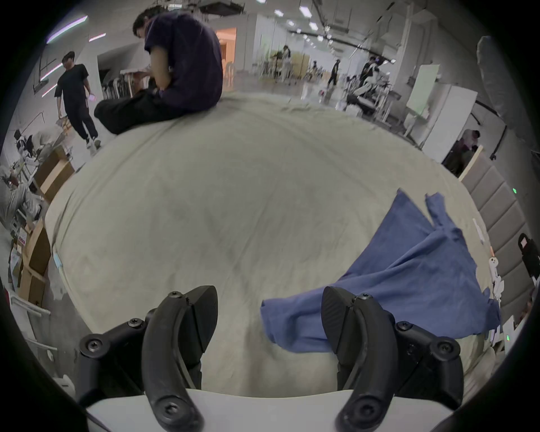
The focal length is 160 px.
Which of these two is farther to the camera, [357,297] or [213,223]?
[213,223]

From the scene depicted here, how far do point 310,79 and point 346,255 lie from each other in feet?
22.860

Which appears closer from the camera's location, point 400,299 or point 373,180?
point 400,299

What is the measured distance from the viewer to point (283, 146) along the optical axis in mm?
361

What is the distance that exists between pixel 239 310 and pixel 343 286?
5.02 inches

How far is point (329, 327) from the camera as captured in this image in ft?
0.281

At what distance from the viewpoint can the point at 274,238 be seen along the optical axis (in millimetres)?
211

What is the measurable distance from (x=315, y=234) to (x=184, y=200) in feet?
0.686

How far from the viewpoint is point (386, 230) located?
240 millimetres

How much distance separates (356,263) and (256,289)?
0.140 m

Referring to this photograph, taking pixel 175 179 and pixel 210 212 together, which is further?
pixel 175 179

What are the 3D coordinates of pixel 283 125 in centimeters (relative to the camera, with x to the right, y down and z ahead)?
(4.1, -29.0, 45.2)

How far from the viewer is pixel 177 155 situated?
0.308 metres

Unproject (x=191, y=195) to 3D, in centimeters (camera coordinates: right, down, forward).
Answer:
(-12.8, -3.4, 24.1)

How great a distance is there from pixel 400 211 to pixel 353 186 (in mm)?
126

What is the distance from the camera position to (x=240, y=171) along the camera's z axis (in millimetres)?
288

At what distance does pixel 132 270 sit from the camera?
155mm

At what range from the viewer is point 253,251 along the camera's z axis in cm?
19.7

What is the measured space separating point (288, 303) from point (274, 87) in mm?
4600

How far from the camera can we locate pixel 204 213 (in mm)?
223

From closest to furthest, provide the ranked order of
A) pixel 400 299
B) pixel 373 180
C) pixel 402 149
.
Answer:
pixel 400 299 → pixel 373 180 → pixel 402 149

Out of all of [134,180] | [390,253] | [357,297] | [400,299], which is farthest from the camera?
[134,180]

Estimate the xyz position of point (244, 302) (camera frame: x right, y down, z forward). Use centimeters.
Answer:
(-2.8, 9.4, 15.9)
